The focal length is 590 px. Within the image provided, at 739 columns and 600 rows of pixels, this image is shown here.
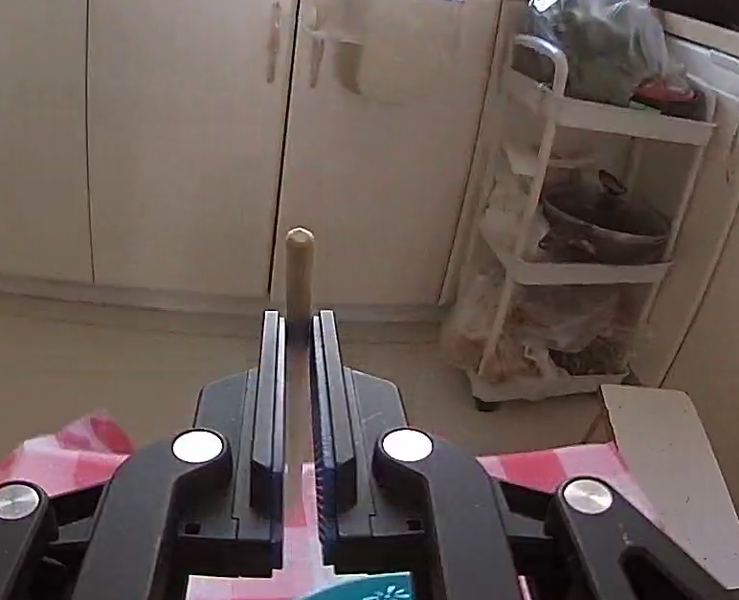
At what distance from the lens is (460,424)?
110.7cm

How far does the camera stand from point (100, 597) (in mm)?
52

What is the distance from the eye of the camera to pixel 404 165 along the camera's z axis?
42.69 inches

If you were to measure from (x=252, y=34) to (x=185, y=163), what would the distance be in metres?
0.268

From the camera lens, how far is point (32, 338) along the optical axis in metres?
1.055

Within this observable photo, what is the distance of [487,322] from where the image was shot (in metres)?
1.072

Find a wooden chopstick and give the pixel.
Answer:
(298, 273)

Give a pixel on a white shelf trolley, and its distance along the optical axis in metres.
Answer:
[571, 249], 0.985 metres

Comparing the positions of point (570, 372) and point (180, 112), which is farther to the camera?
point (570, 372)

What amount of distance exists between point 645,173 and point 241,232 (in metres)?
0.824

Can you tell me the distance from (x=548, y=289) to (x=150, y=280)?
2.616ft

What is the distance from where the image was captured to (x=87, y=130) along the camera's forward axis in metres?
0.948

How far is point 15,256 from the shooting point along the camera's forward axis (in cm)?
107.4

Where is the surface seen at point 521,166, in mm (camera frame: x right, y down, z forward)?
(256, -214, 943)

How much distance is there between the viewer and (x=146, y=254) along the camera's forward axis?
1118 millimetres

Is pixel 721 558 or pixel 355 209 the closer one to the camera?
pixel 721 558

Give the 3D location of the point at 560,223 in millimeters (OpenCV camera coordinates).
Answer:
(333, -121, 981)

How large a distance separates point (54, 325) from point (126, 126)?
1.504 feet

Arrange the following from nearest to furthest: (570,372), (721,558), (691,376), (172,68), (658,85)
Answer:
1. (721,558)
2. (658,85)
3. (172,68)
4. (691,376)
5. (570,372)
